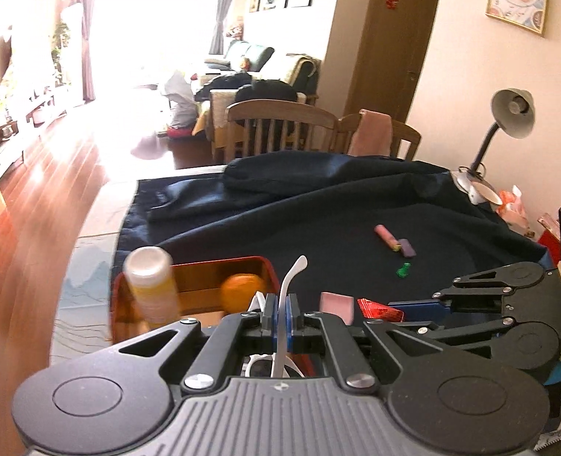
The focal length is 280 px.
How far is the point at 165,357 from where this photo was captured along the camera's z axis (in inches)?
2.62

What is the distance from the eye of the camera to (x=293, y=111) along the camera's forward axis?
1.054 m

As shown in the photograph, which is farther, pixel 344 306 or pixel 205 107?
pixel 205 107

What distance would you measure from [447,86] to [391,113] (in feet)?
5.156

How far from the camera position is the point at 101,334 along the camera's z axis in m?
0.272

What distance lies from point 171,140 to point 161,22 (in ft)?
8.806

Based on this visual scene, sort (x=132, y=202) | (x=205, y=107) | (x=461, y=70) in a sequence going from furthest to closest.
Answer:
(x=205, y=107) > (x=461, y=70) > (x=132, y=202)

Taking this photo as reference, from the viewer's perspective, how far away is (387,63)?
2048mm

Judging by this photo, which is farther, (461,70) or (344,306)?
(461,70)

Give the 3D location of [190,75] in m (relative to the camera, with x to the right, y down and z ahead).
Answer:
(-1.066, -1.814, 2.787)

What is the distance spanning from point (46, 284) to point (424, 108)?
2.208 metres

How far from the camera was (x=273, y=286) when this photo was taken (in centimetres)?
31.0

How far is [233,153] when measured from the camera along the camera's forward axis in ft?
3.514

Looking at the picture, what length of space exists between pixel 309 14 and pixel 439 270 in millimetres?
2492

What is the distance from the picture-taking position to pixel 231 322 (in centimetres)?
9.5

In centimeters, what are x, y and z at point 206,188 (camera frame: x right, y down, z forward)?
(-14.3, -7.8, 51.9)

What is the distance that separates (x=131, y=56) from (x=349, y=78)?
353.5 cm

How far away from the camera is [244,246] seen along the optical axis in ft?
1.363

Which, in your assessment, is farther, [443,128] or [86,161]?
[86,161]

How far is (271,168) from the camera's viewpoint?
548mm

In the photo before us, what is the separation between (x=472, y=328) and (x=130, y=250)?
0.432 metres

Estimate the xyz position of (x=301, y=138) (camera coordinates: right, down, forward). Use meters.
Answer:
(0.094, -0.398, 1.178)

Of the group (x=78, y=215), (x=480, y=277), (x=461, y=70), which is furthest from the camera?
(x=78, y=215)
